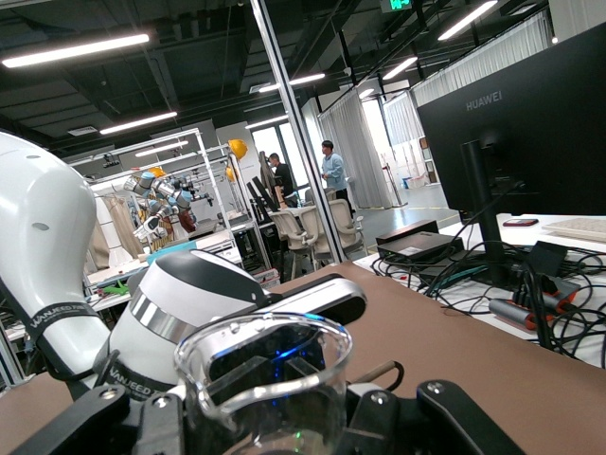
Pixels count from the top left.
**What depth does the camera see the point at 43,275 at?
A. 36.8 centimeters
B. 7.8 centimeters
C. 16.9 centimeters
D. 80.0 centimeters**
A

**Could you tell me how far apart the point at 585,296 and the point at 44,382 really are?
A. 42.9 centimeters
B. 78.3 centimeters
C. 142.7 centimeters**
C

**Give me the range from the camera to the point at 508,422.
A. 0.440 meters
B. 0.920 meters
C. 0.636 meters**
A

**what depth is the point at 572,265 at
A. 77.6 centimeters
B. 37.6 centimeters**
A

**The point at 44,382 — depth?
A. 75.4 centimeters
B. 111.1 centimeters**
B

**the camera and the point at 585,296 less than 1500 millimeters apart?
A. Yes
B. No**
A

